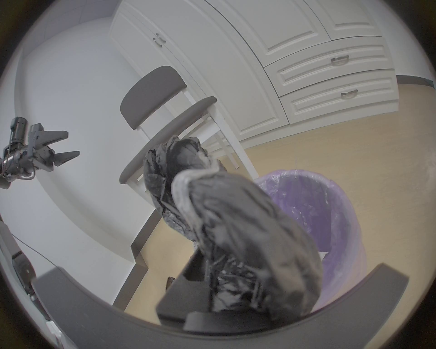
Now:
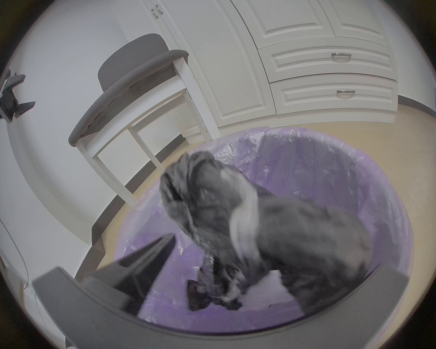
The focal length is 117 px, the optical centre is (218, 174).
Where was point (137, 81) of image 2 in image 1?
[181, 129]
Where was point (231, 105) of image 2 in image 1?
[247, 121]
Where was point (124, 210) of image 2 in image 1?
[160, 225]
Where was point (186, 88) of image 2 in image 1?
[220, 129]
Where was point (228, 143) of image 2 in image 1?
[265, 180]
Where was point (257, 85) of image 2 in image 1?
[268, 101]
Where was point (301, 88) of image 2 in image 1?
[308, 97]
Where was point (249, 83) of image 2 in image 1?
[261, 100]
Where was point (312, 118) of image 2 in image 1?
[322, 122]
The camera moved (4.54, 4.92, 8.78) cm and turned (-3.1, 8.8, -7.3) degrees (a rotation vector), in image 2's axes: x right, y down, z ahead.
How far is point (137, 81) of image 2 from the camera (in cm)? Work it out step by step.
Match in image 1: (181, 129)
Lens distortion: too large to triangulate
Depth by eye ≈ 16.9 cm
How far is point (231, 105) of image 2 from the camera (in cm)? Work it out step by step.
Match in image 1: (247, 121)
Lens distortion: too large to triangulate
Depth by eye ≈ 66.3 cm
